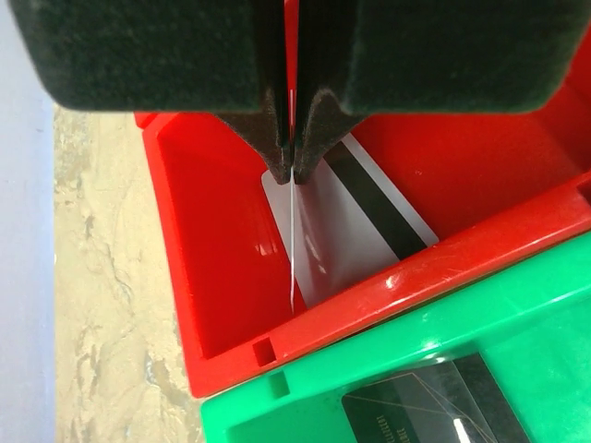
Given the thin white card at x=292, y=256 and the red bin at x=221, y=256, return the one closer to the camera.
red bin

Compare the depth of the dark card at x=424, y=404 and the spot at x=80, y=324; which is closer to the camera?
dark card at x=424, y=404

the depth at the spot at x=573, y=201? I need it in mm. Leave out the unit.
70

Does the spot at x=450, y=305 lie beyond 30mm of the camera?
Yep

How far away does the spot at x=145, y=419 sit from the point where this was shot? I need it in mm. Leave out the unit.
246

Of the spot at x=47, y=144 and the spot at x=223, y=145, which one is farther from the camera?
spot at x=47, y=144

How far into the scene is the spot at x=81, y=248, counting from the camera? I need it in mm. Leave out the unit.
340

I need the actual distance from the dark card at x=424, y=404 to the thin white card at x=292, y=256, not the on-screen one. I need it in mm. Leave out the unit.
87

